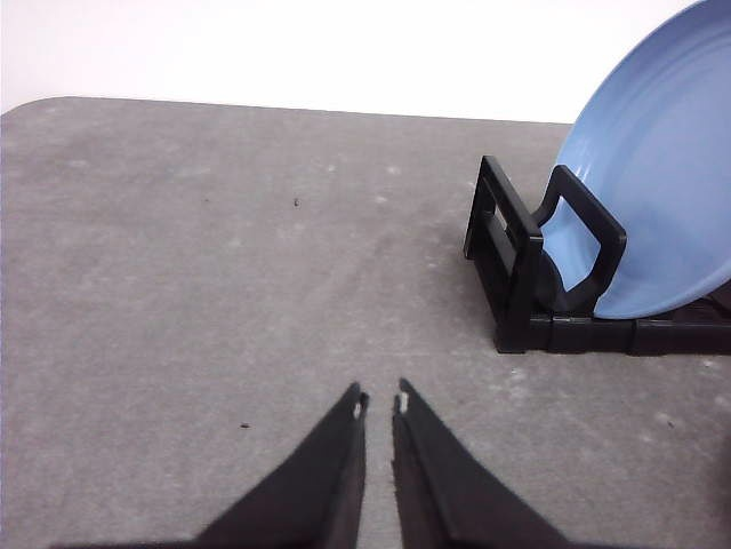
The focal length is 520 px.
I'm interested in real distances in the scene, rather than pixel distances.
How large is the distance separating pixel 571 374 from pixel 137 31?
2.115ft

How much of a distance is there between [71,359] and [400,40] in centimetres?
54.6

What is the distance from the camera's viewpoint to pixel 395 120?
694 millimetres

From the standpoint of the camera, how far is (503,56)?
678 millimetres

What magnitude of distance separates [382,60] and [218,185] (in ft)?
1.03

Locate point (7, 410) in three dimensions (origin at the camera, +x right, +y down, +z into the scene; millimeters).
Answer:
(-181, 66, 252)

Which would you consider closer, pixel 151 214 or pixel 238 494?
pixel 238 494

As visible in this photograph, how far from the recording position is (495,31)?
2.164 ft

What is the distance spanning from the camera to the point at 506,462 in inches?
9.72

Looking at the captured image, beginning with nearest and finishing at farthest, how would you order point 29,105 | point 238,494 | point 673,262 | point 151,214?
point 238,494 → point 673,262 → point 151,214 → point 29,105

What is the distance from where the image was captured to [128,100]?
681 mm

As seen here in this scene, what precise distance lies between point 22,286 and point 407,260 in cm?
25.8

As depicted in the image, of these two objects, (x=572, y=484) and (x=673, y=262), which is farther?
(x=673, y=262)

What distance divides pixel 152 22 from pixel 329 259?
1.509 ft

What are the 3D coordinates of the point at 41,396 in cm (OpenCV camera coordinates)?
(-16.9, 6.1, 26.0)

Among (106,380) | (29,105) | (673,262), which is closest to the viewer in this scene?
(106,380)

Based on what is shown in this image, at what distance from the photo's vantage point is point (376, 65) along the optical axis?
2.224 feet

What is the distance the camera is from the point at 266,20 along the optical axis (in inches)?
25.34

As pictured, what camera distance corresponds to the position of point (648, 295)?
29.6 centimetres

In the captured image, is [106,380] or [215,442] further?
[106,380]

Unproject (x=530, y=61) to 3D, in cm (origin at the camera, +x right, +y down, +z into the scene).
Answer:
(19.6, -27.8, 68.2)

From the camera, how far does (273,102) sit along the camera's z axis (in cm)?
69.9

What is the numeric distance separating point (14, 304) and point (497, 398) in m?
0.29
